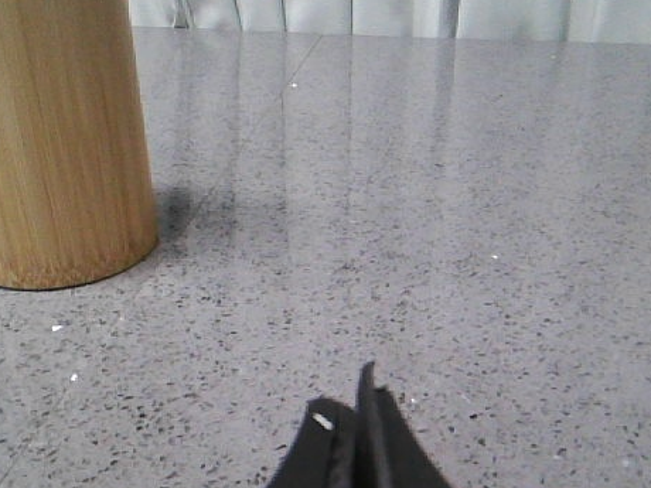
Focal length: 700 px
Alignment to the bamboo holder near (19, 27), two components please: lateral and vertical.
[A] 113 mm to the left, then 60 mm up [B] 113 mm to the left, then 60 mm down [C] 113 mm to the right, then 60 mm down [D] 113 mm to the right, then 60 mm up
A
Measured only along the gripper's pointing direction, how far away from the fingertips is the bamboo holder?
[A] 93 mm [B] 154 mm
B
